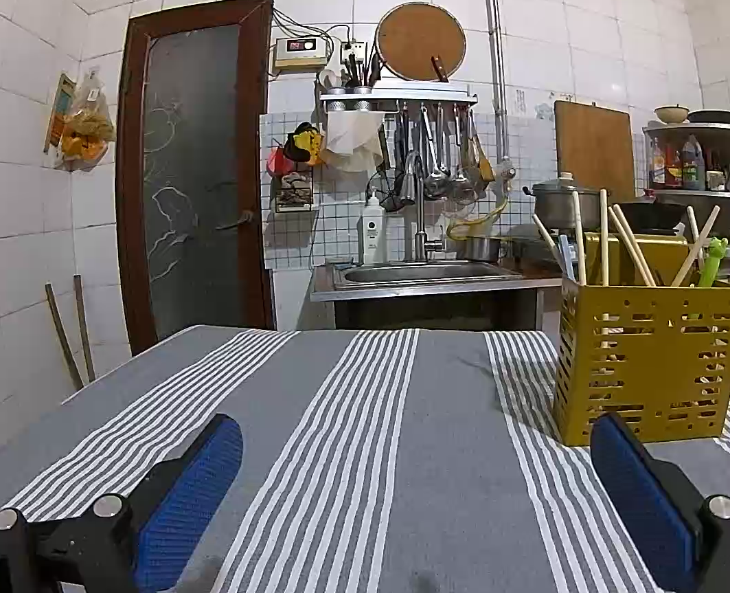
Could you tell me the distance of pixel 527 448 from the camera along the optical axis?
0.969 ft

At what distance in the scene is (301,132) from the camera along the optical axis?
1.386 m

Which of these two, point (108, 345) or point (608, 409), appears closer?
point (608, 409)

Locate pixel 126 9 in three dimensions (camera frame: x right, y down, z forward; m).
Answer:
(-1.091, -1.241, 1.326)

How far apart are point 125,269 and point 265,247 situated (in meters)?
0.618

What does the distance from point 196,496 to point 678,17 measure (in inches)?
111.64

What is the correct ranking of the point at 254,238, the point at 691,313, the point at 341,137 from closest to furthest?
the point at 691,313
the point at 341,137
the point at 254,238

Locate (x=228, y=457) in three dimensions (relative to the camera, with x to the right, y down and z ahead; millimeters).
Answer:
(-37, 42, 103)

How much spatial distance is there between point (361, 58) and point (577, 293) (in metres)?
1.493

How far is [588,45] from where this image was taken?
1534mm

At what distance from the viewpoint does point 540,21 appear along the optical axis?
4.916ft

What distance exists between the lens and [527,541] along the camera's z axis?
19.8 centimetres

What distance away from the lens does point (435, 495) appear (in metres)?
0.252

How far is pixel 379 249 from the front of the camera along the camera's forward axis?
1.552 m

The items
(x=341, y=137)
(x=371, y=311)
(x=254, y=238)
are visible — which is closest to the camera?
(x=371, y=311)

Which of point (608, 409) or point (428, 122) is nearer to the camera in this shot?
point (608, 409)

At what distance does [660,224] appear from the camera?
1.273 m

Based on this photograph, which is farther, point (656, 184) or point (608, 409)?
point (656, 184)

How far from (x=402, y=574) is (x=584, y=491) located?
0.134 m

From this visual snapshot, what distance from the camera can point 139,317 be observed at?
5.229 feet

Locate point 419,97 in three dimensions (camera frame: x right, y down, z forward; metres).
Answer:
(0.187, -0.728, 1.432)

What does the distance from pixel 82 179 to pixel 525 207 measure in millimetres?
1860

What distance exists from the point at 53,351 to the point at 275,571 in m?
1.574
